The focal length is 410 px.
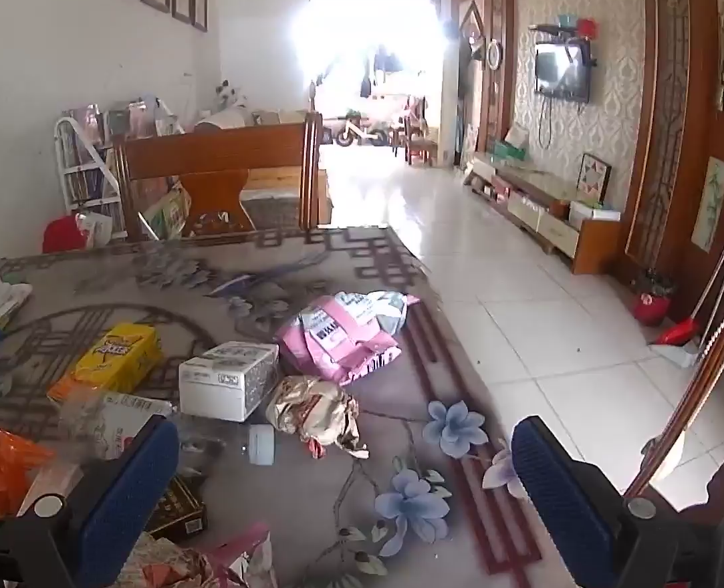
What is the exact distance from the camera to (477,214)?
3258mm

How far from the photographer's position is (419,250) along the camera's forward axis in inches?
100.80

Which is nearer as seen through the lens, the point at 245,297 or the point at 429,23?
the point at 245,297

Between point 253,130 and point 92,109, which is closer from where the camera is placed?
point 253,130

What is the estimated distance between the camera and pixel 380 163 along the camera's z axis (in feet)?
15.330

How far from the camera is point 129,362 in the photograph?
13.76 inches

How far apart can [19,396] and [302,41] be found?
3.709 meters

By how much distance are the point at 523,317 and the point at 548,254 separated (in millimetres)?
932

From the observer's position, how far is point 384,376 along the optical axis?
1.292 ft

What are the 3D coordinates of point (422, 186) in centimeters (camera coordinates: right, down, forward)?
(61.0, -107.7, 398.7)

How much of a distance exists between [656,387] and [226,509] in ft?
5.949

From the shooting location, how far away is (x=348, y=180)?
4028 mm

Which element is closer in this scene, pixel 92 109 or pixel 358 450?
pixel 358 450

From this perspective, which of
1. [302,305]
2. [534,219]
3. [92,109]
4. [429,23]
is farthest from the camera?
[429,23]

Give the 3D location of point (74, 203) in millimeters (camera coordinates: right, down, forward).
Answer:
(-847, -277, 982)

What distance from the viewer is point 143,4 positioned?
1.358 meters

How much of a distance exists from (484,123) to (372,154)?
4.834ft

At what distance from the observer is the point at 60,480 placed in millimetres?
194

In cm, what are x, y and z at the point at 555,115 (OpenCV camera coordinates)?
(157.7, -145.3, 286.0)

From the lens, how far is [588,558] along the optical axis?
0.061m

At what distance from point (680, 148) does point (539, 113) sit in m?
1.683

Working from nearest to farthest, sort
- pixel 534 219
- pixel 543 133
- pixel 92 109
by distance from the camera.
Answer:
pixel 92 109
pixel 534 219
pixel 543 133

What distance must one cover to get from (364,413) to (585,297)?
2.140 m
